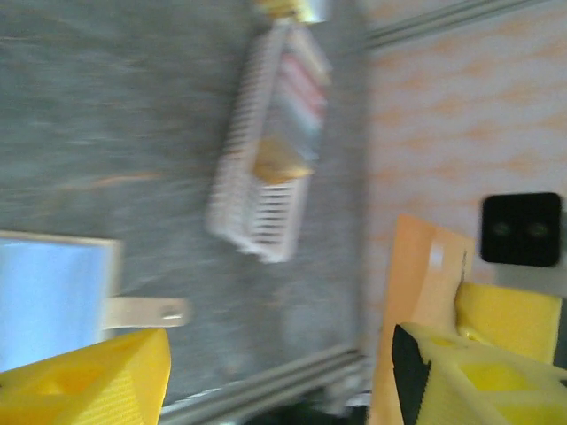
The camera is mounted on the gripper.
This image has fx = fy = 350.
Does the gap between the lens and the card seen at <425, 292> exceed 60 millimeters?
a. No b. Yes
b
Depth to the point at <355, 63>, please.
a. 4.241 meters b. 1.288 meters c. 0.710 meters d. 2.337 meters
c
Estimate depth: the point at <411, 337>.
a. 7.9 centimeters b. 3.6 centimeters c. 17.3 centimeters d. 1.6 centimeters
a
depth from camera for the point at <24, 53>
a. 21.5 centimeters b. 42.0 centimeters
a
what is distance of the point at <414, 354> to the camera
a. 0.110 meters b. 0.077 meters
b
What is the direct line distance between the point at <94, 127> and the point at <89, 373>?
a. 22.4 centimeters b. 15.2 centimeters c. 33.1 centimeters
a
